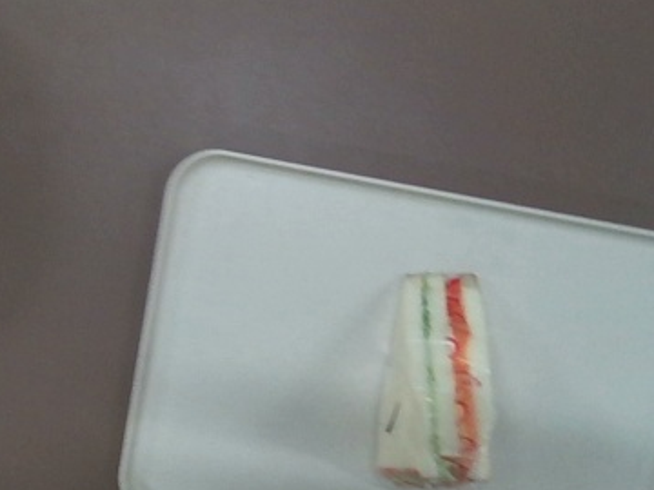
Query: Depth estimate for the sandwich at (x=438, y=382), please. In centimeters, please.
Result: 43.0 centimetres
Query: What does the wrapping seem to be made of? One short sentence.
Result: It seems to be made of clear plastic.
Query: How far is it from the cream tray at (x=267, y=345) over to the sandwich at (x=438, y=382)? In centimeters, please.
Result: 12.1 centimetres
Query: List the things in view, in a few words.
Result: wrapped sandwich, white tray, brownish surface
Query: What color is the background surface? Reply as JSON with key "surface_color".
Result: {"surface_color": "grayish brown"}
